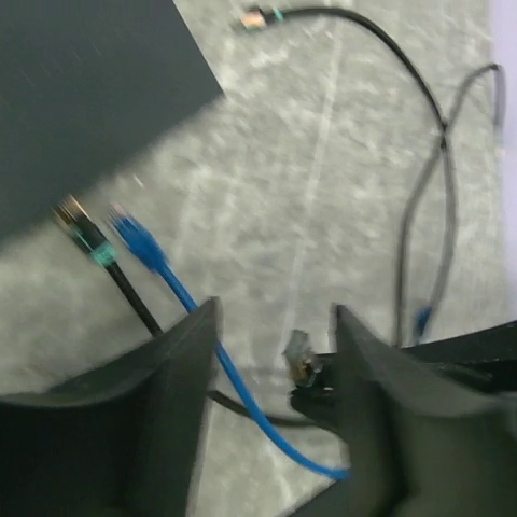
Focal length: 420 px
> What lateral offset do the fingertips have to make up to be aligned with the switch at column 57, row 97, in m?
0.11 m left.
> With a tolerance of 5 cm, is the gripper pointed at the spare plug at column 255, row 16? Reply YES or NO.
YES.
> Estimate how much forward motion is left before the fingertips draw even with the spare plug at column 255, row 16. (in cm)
~26 cm.
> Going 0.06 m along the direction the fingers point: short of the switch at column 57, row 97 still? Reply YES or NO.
YES.
